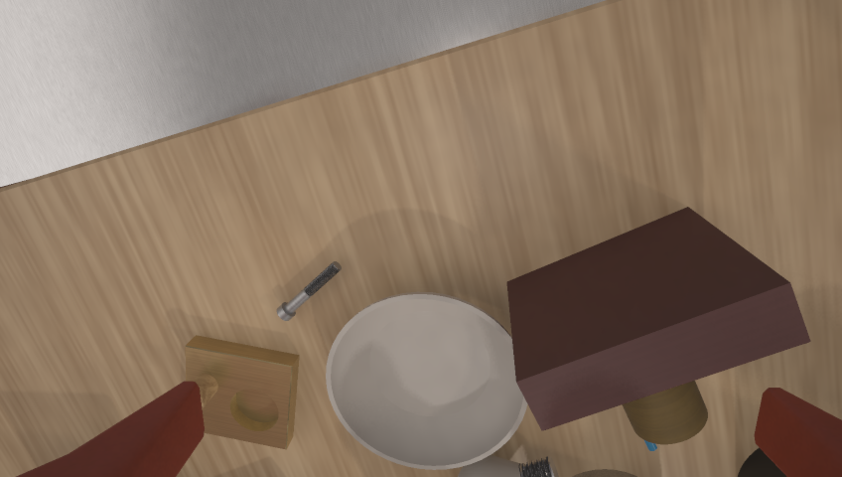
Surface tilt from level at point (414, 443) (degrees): 50°
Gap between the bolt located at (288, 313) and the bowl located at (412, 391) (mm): 24 millimetres
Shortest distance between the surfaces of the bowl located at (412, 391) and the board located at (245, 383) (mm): 26 millimetres
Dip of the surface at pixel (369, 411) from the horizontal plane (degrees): 43°
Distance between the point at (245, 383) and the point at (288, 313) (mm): 50 millimetres
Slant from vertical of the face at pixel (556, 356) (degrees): 0°
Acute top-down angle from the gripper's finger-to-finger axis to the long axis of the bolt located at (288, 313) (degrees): 43°
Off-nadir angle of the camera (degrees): 20°
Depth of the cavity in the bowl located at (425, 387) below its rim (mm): 19 millimetres
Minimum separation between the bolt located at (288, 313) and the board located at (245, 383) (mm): 24 millimetres
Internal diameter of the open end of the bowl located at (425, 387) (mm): 97 millimetres
